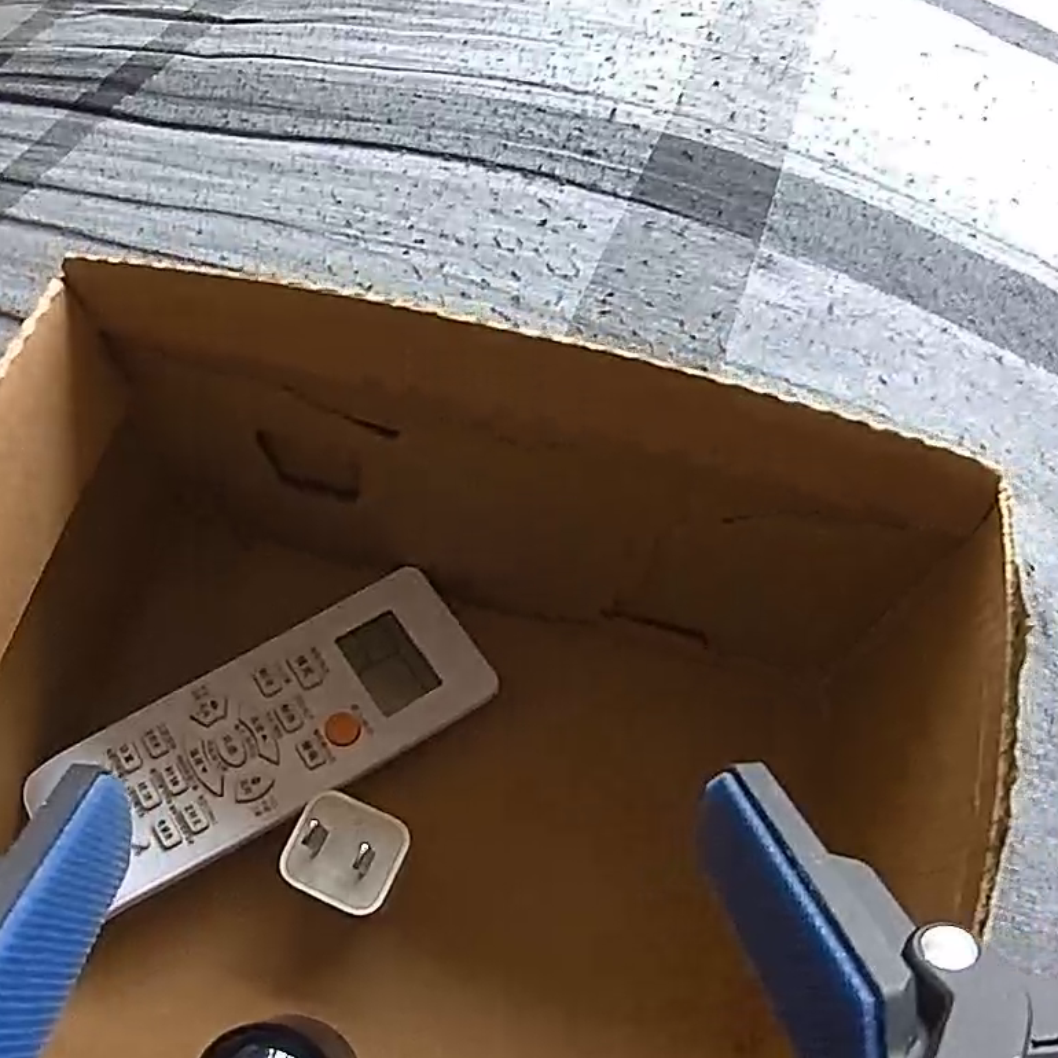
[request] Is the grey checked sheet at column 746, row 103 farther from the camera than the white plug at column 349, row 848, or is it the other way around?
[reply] The grey checked sheet.
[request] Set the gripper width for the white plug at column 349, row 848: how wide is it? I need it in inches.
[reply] Approx. 1.1 in.
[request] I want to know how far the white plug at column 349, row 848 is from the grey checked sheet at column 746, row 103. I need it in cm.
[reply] Approx. 36.4 cm.
